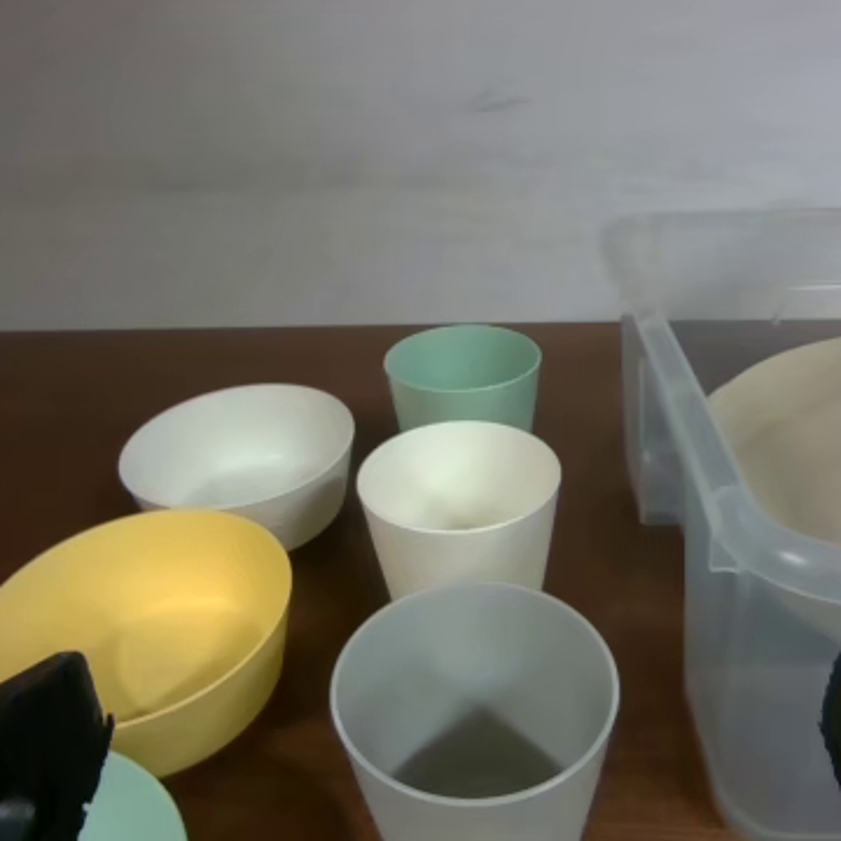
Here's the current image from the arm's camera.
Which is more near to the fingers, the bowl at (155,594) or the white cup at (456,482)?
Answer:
white cup
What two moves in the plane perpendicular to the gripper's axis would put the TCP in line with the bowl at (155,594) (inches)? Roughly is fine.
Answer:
left by 6; down by 6
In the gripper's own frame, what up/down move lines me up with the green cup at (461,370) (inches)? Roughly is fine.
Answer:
down by 3
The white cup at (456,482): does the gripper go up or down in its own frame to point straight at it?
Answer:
down
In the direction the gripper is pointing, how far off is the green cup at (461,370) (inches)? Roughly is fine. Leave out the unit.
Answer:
12
